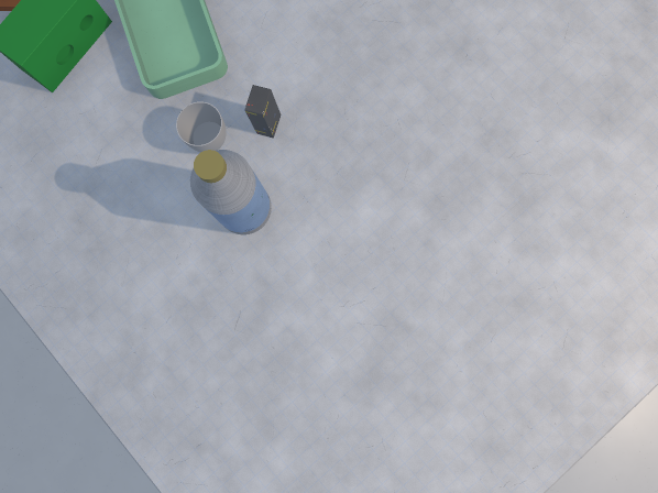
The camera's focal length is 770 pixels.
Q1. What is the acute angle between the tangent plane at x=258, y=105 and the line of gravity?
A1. 89°.

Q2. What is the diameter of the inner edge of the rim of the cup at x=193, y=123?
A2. 5.2 centimetres.

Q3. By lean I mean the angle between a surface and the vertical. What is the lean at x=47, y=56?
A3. 0°.

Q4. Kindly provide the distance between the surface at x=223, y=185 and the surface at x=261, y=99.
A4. 14.4 centimetres.

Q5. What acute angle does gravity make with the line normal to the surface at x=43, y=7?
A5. 0°.

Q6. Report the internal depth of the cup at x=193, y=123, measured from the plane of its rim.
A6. 4.9 centimetres.

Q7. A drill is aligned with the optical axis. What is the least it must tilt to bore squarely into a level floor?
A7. 11°.

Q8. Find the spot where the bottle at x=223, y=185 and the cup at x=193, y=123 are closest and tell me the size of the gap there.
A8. 4.0 centimetres.

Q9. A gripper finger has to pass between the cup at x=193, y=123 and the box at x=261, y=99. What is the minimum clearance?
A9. 3.2 centimetres.

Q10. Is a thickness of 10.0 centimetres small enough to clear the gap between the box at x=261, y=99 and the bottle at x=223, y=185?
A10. No.

